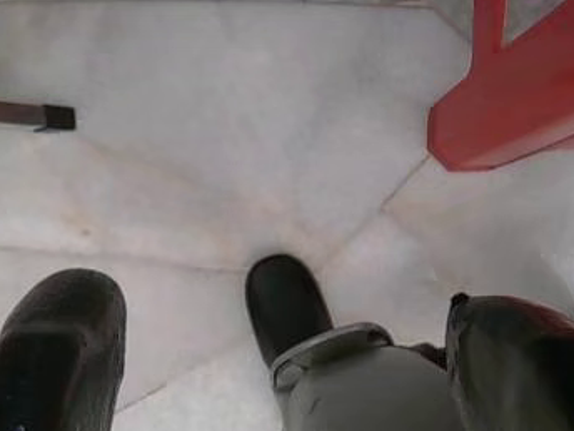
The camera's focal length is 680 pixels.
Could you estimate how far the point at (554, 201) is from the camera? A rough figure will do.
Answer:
26 inches
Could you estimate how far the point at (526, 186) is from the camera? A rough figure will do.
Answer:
26 inches
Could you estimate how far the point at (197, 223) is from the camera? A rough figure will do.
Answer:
25 inches
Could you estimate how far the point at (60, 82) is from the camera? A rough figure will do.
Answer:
25 inches
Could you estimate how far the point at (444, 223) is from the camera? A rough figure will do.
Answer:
26 inches
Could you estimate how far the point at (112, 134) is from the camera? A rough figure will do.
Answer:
25 inches
